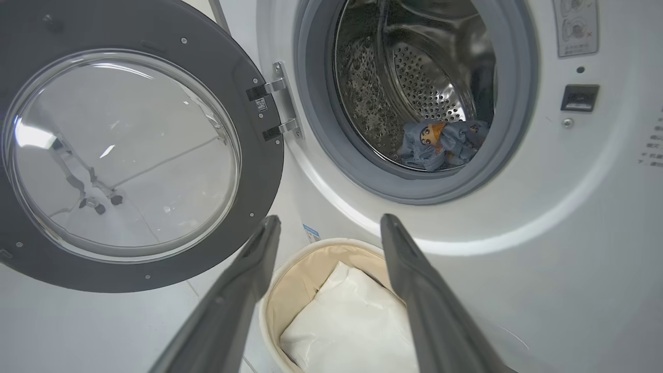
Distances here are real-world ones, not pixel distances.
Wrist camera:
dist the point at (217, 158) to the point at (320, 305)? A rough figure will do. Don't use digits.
Three hundred fifty-six millimetres.
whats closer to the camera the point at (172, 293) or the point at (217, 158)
The point at (217, 158).
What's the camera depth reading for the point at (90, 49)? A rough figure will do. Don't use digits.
Three hundred nine millimetres.
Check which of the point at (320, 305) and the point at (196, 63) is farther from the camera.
The point at (320, 305).
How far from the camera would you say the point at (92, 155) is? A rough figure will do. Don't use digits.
Three hundred thirty-eight millimetres.
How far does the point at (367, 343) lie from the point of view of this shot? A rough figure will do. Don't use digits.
Four hundred forty-five millimetres.
